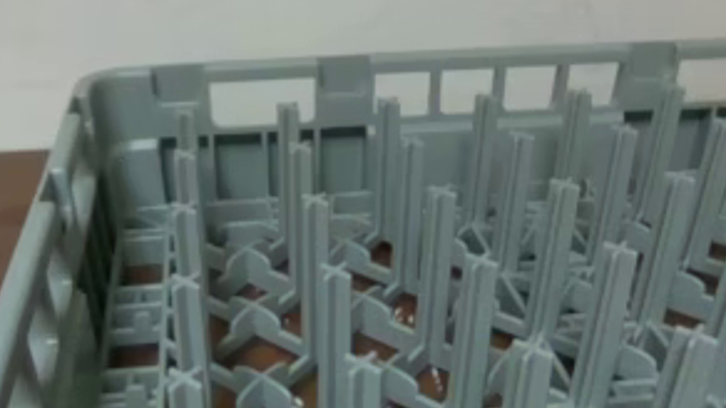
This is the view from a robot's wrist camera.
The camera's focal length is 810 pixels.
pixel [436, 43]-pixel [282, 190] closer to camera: pixel [282, 190]
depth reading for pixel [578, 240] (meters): 0.440
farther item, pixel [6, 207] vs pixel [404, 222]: pixel [6, 207]
